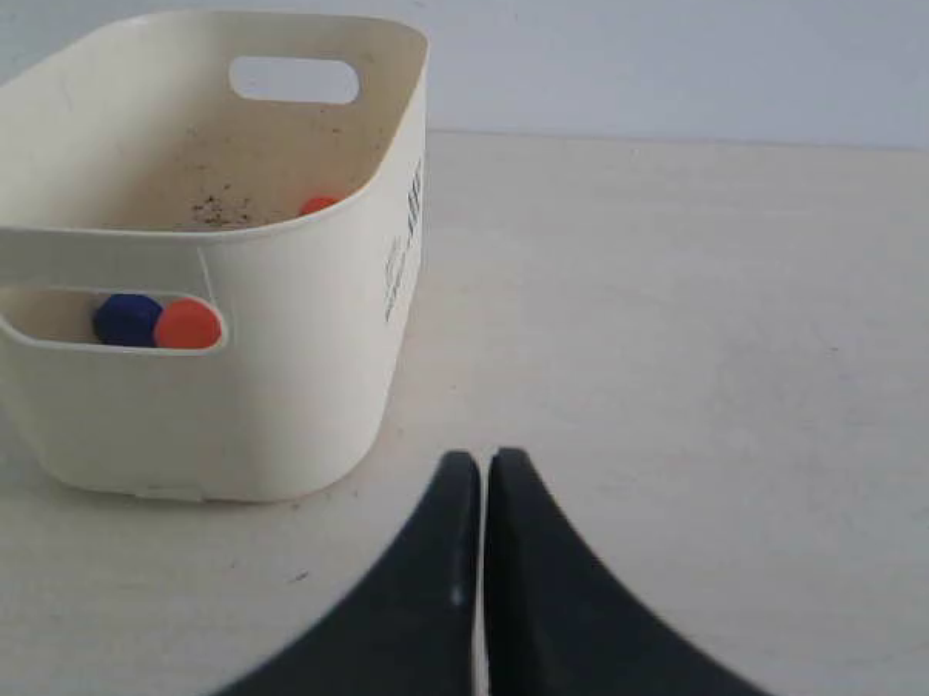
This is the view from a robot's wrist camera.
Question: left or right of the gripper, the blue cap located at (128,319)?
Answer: Left.

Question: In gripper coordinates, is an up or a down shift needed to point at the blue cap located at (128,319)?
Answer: Down.

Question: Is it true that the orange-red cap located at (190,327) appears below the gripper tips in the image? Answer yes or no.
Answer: No.

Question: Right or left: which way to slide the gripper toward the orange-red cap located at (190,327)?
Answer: Left.

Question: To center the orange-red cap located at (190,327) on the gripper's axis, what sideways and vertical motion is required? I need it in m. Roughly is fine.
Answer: Left: 0.15 metres / down: 0.07 metres.

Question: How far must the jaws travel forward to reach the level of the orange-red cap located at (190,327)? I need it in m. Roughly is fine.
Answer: 0.26 metres.

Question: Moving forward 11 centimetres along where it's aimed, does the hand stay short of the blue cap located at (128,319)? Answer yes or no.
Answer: Yes.

